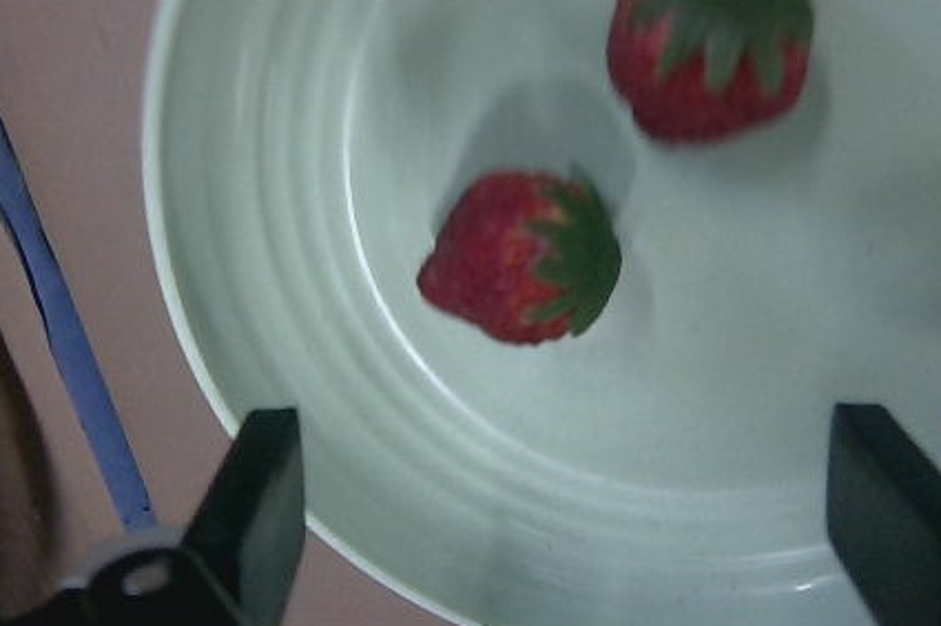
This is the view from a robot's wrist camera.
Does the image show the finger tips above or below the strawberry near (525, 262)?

The finger tips appear below the strawberry near (525, 262) in the image.

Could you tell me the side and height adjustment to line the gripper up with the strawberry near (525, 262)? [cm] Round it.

Move the gripper 1 centimeter left and 2 centimeters up.

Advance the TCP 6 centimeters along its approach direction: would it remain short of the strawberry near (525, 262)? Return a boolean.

false

